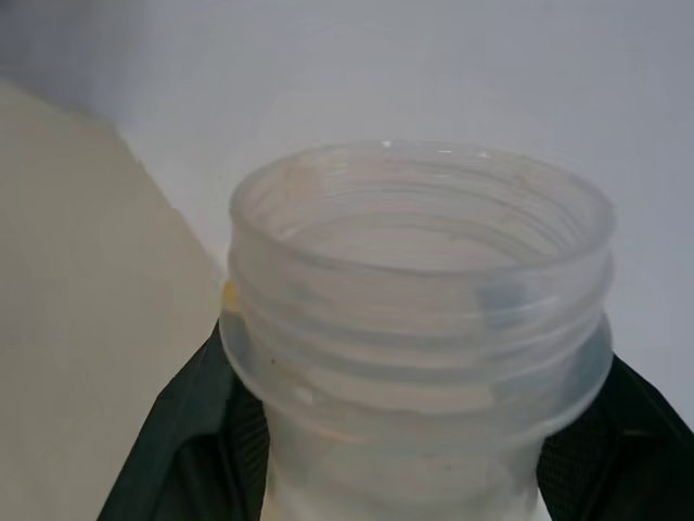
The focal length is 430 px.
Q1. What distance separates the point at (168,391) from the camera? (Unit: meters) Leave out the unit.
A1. 0.067

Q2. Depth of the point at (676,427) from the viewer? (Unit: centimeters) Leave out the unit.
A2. 6.2

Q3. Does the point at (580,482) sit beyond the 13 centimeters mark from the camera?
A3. no

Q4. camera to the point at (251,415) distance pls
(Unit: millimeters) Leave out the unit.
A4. 67

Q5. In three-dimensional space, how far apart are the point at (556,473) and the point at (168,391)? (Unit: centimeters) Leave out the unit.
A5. 6.6

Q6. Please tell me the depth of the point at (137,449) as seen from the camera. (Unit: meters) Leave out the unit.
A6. 0.062

